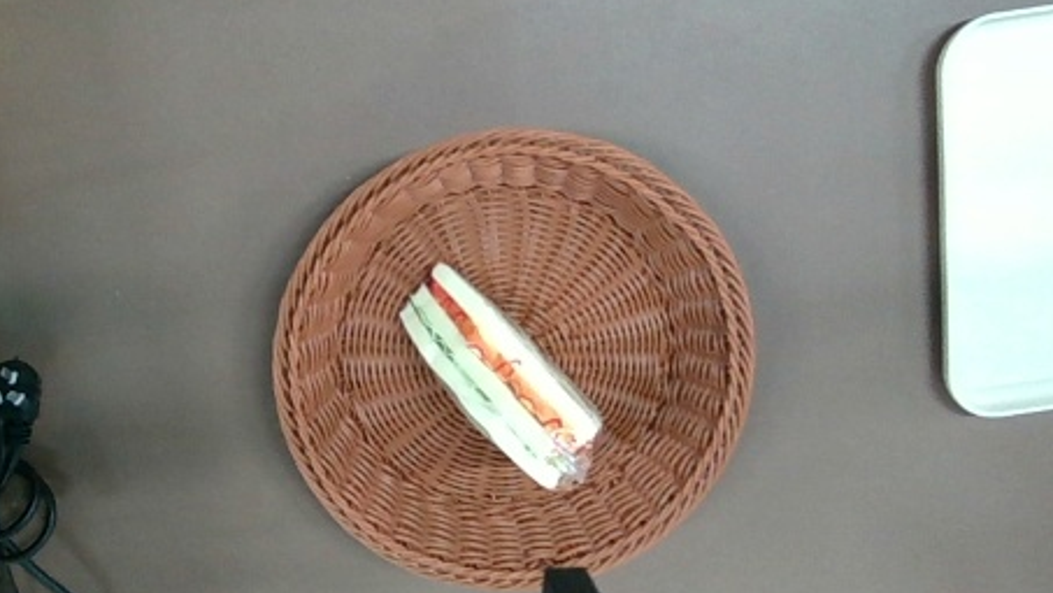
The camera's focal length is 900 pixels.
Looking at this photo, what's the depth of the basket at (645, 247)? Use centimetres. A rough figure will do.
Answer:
about 58 centimetres
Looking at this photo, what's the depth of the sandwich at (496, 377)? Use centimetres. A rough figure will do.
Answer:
about 51 centimetres
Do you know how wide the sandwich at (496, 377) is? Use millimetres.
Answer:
about 55 millimetres
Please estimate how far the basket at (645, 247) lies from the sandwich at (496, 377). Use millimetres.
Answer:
about 141 millimetres
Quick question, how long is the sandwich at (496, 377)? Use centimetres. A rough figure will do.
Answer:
about 15 centimetres
